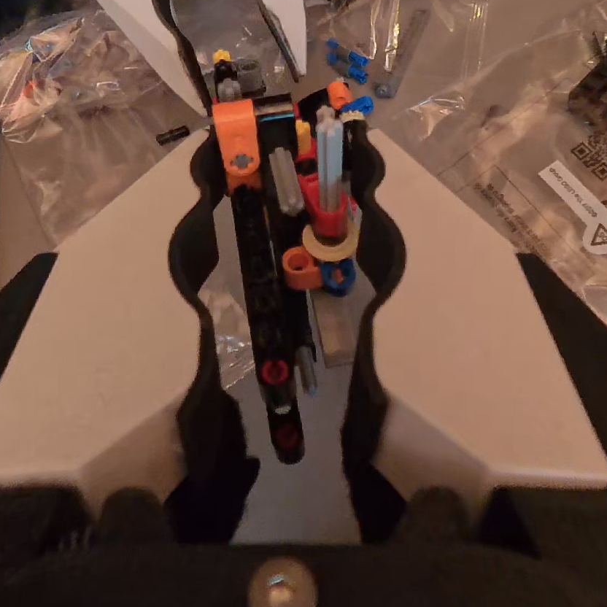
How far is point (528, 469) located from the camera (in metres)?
0.069

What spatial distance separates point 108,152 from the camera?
0.267m

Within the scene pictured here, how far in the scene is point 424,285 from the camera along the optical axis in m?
0.089

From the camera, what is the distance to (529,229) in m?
0.212

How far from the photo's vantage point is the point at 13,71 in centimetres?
25.8

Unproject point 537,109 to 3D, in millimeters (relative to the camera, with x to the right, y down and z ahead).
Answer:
(91, -77, 222)

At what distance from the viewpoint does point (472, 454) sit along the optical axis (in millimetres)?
70

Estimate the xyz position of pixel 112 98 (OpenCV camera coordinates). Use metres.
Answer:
(-0.092, -0.099, 0.265)

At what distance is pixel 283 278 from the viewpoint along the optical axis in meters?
0.133

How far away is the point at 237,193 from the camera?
122 mm

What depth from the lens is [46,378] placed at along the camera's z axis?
0.075 metres
